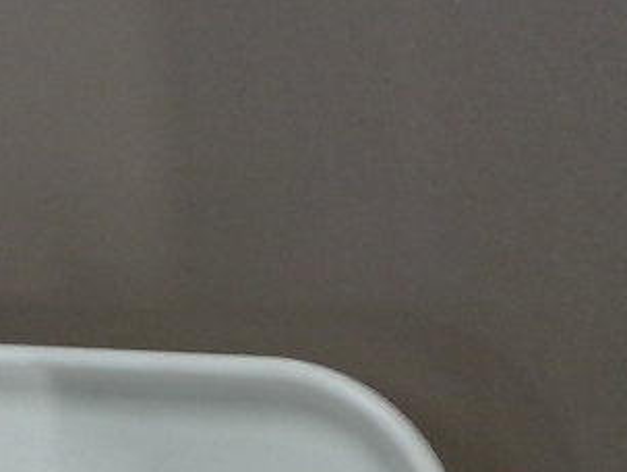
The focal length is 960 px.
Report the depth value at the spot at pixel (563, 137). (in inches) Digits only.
6.3
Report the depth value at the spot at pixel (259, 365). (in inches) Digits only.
7.0
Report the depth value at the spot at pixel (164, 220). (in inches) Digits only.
7.3
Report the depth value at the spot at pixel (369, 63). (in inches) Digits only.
6.8
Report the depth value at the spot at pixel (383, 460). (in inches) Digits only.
6.6
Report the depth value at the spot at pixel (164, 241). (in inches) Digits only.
7.3
